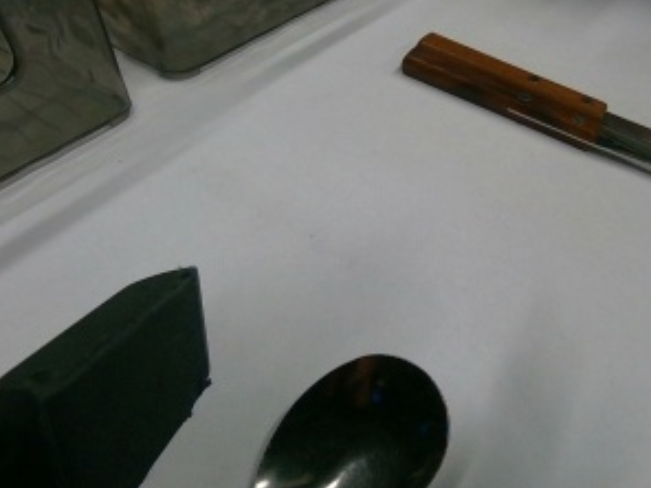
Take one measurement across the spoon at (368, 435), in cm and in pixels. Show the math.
Physical size ≈ 4.1 cm
Edge pixels: (273, 435), (447, 435)
Size in pixels = 447 - 273 = 174 px
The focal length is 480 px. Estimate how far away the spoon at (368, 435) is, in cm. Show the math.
Distance = focal length * physical size / size in pixels = 480 * 4.1 / 174 = 11.3 cm
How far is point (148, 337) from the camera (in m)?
0.066
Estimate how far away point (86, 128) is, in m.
0.180
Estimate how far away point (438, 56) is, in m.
0.235
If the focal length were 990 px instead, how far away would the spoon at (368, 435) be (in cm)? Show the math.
Distance = focal length * physical size / size in pixels = 990 * 4.1 / 174 = 23.3 cm
